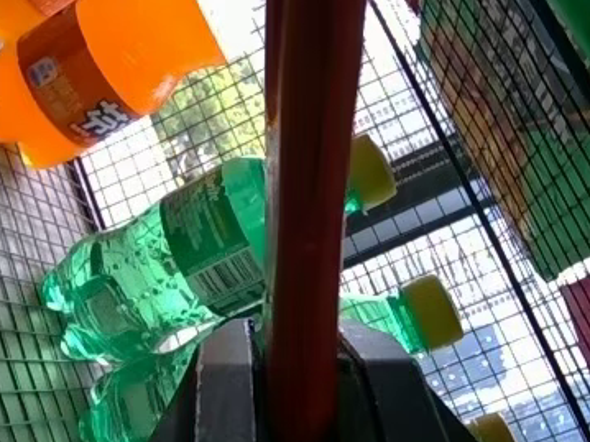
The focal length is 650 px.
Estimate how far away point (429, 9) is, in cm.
27.6
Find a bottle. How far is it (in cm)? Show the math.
Position in the image: (183, 267)
Edges: (141, 214), (202, 324)
Size in pixels = sqrt((202 - 141)^2 + (324 - 214)^2) = 126 px
True size ≈ 5.4 cm
Distance = focal length * true size / size in pixels = 650 * 5.4 / 126 = 27.9 cm
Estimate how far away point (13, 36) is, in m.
0.36
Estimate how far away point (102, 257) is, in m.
0.28
